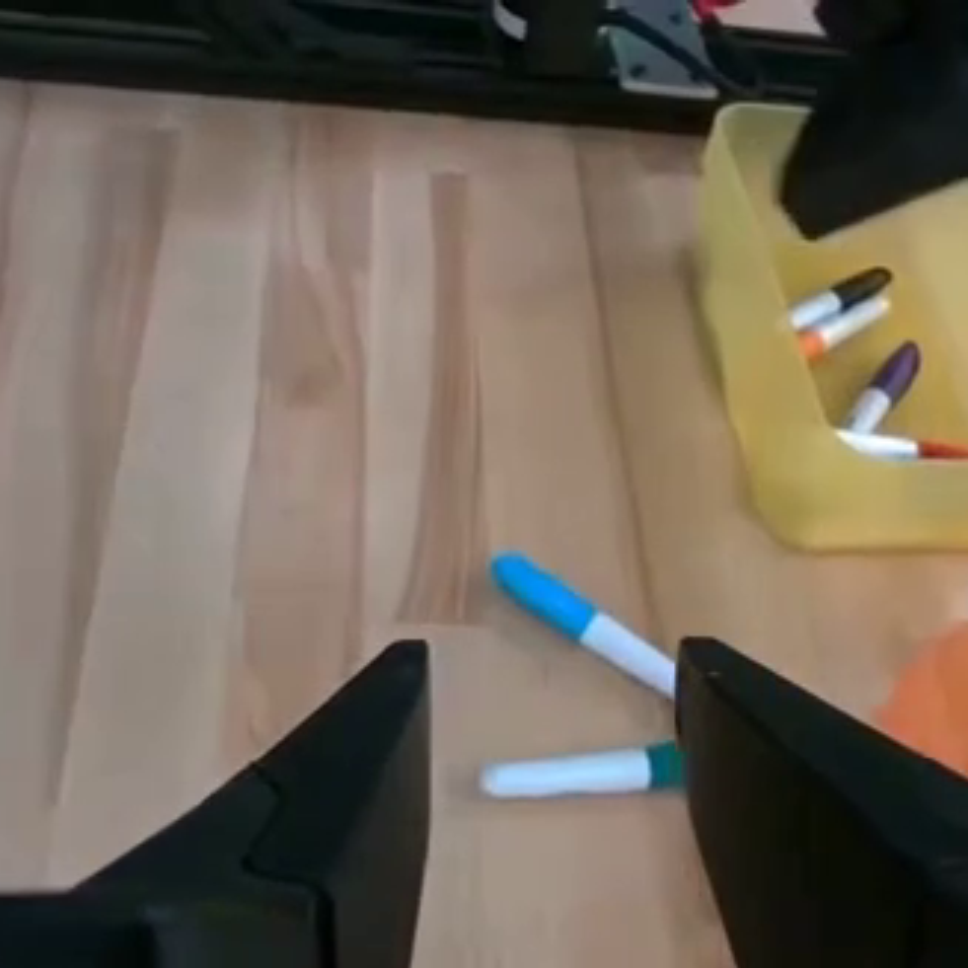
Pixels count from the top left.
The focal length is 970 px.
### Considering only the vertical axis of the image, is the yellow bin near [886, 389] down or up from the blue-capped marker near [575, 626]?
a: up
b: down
a

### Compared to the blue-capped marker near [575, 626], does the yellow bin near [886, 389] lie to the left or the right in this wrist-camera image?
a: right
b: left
a

